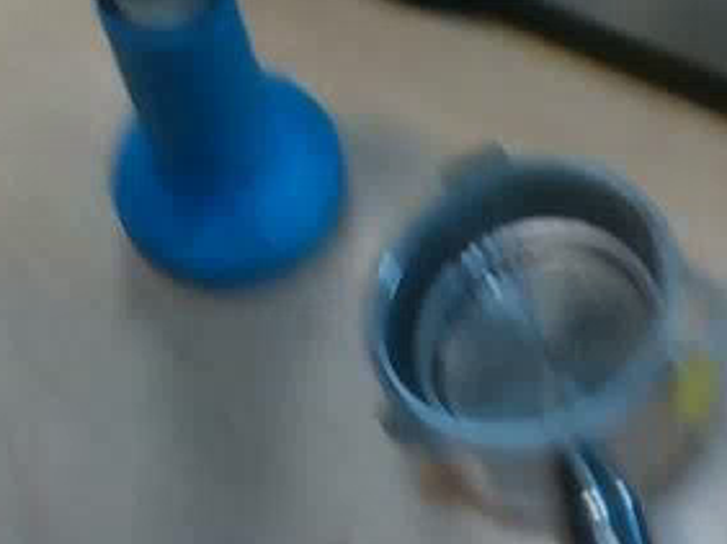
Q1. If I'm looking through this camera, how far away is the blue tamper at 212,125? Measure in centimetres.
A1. 30.9 centimetres.

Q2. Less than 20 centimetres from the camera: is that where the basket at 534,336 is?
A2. No.

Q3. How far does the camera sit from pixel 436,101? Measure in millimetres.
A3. 359 millimetres.

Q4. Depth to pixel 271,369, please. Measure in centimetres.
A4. 33.0 centimetres.

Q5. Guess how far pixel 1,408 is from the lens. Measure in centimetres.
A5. 33.4 centimetres.

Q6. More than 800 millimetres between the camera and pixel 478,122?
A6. No.

